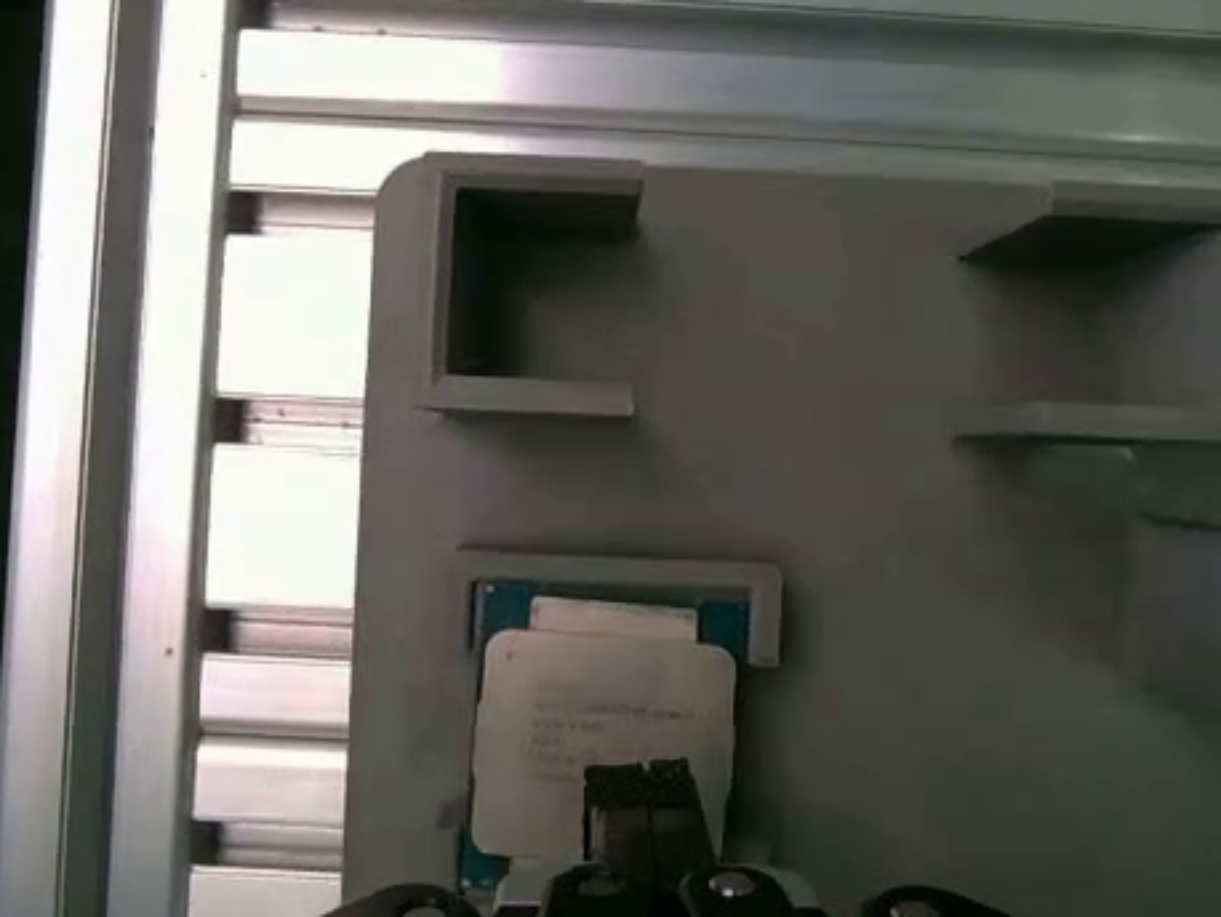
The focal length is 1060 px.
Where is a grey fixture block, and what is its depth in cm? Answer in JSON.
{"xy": [1121, 291], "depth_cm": 18.8}
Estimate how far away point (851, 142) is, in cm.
20.5
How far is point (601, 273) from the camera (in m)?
0.196
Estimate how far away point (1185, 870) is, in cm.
19.3
